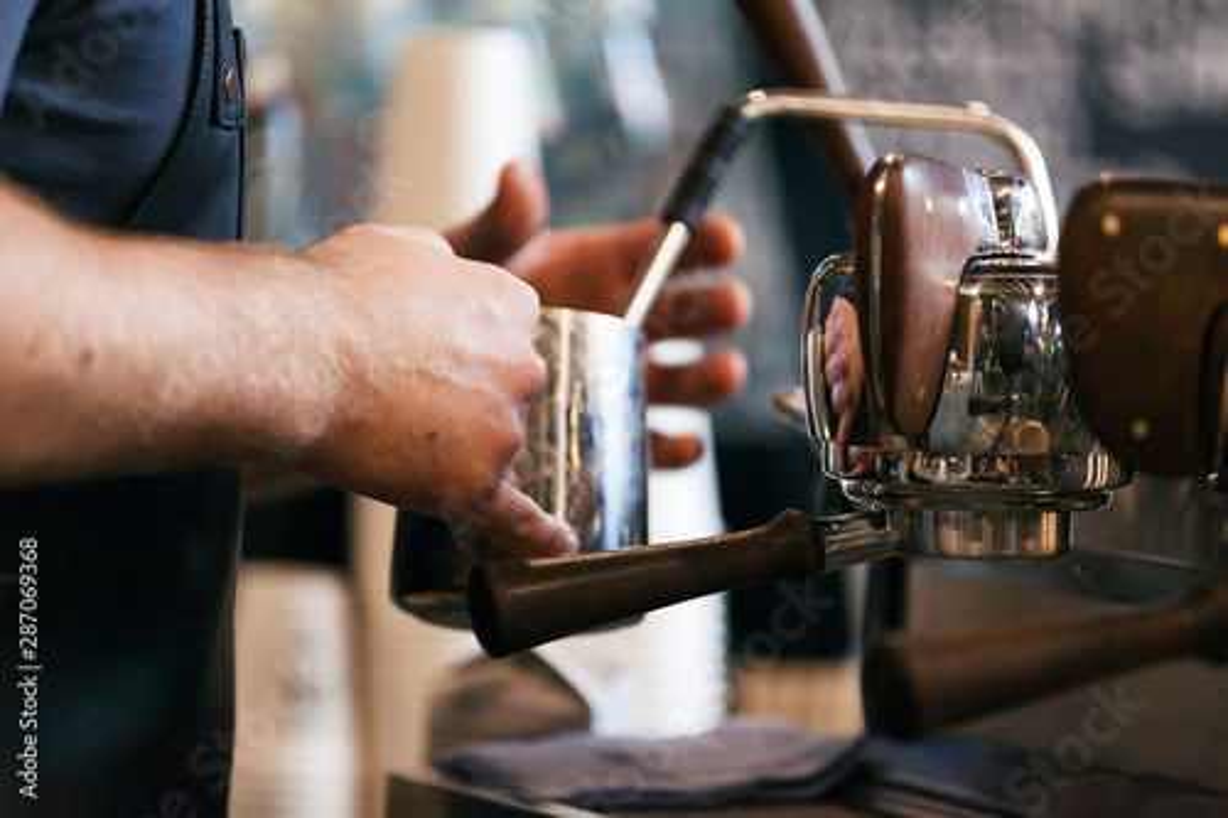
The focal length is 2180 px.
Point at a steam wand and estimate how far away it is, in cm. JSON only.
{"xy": [811, 109], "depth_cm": 75.4}
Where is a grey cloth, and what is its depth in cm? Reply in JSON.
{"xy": [659, 767], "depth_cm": 80.9}
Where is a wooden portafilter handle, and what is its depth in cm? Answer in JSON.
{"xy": [656, 578], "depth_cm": 60.6}
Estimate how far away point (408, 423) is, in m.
0.649
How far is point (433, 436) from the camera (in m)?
0.654
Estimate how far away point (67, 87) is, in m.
0.687
